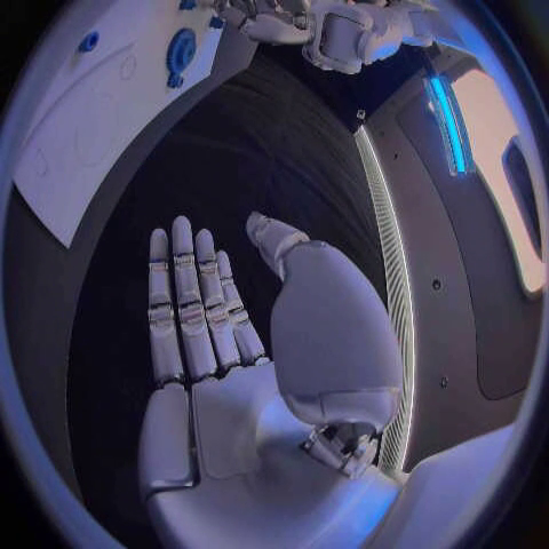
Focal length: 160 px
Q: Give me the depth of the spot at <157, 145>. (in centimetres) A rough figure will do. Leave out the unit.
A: 21
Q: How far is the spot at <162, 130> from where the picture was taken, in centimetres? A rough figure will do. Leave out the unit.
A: 20
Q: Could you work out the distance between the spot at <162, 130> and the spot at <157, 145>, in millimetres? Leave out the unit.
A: 25
